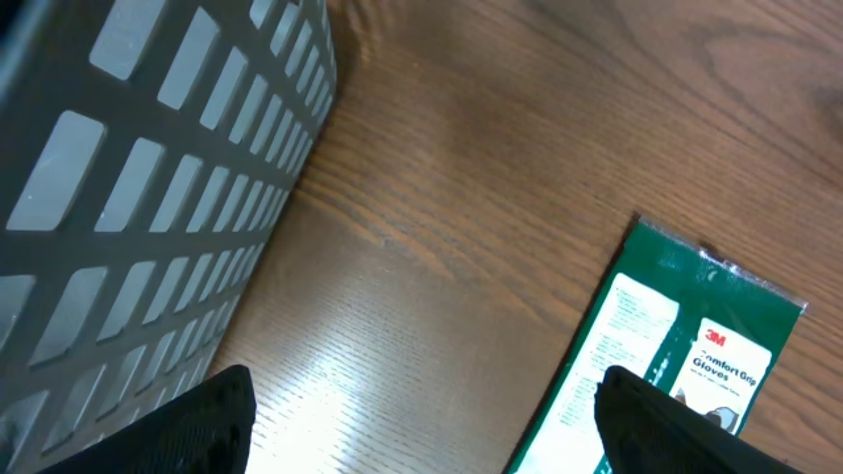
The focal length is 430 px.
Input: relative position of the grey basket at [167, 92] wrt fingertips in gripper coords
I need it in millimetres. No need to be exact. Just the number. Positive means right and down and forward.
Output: [-65, -58, 43]
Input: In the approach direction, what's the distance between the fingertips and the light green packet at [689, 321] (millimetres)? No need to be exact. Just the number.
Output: 184
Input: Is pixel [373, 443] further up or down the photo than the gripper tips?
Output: down
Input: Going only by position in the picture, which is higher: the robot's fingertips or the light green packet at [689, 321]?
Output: the light green packet at [689, 321]
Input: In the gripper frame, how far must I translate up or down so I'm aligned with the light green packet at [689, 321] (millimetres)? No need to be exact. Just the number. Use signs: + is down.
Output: 122
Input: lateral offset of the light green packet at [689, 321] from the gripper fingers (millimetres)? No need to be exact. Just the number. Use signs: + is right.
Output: 195
